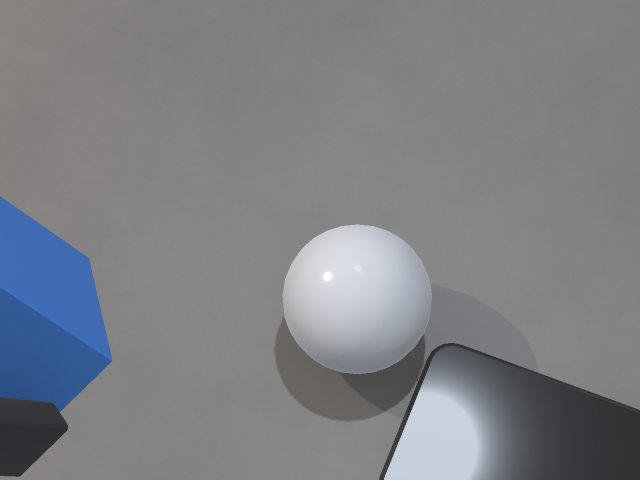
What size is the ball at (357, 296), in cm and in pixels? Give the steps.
Actual span ~ 5.5 cm
Edges: (357, 225), (357, 373)
Span in pixels = 373 - 225 = 148 px
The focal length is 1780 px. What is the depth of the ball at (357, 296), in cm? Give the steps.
Distance from the camera = focal length * actual span / span in pixels = 1780 * 5.5 / 148 = 66.1 cm
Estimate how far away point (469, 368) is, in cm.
68.7
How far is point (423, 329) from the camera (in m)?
0.670
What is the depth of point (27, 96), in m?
0.751
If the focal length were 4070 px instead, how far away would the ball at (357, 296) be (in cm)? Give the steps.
Distance from the camera = focal length * actual span / span in pixels = 4070 * 5.5 / 148 = 151.2 cm
